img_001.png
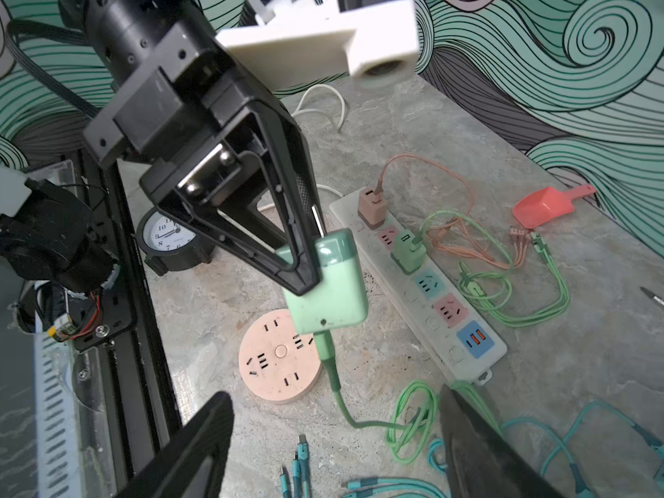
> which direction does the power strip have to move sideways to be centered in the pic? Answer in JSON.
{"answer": "left"}
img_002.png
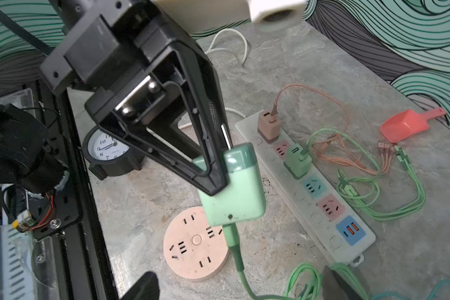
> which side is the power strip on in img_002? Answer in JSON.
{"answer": "right"}
